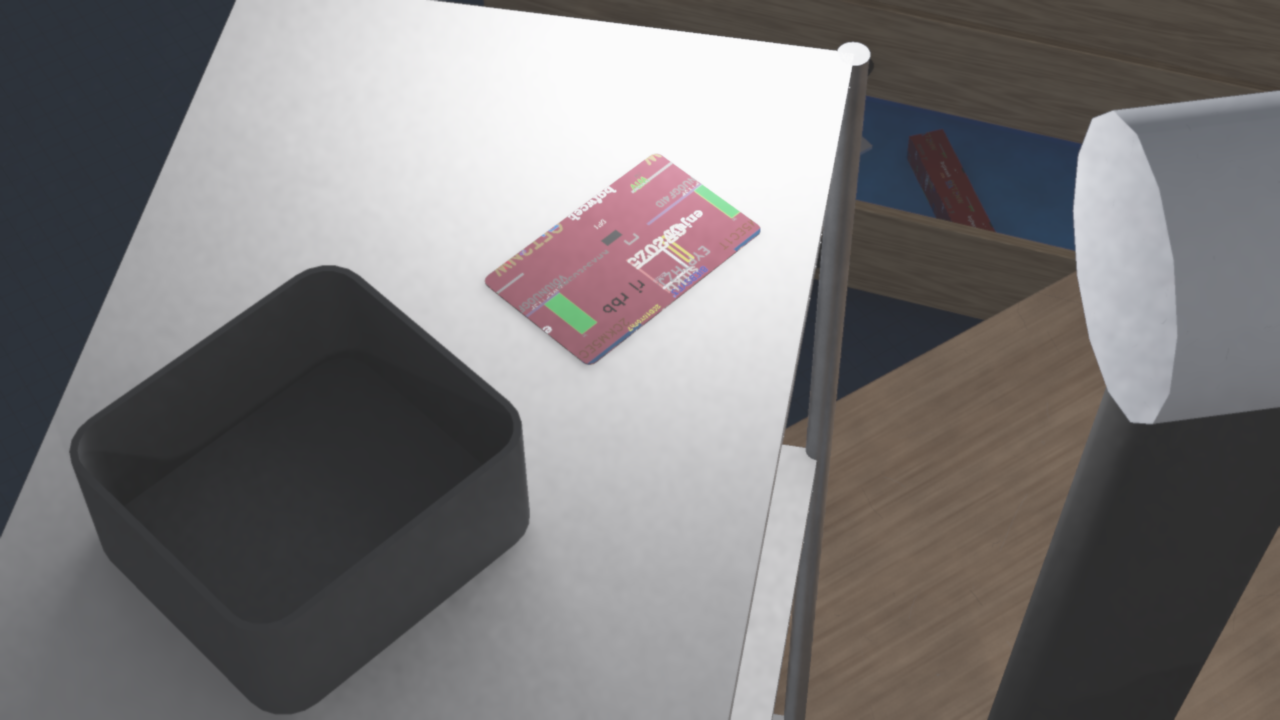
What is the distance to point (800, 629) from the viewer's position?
1.154 m

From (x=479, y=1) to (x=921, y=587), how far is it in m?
1.709

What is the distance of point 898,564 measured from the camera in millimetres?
1313

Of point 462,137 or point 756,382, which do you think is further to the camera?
point 462,137

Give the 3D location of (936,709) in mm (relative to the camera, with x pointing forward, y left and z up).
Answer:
(1253, -167, -197)

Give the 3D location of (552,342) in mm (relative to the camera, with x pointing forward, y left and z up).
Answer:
(753, 30, 6)

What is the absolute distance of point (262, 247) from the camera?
0.781 m

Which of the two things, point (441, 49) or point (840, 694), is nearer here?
point (441, 49)

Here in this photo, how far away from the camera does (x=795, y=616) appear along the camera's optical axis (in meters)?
1.147

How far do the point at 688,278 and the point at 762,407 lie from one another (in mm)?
60

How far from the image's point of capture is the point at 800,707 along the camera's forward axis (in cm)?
121.9

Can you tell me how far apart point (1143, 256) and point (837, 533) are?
0.720 metres

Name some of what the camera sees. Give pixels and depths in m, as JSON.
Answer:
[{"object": "card", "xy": [622, 257], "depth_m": 0.775}]

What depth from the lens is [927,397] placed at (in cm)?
138.8

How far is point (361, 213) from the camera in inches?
31.10

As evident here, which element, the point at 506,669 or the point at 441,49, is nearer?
the point at 506,669

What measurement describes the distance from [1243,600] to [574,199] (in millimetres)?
656

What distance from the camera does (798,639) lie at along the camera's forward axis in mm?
1162
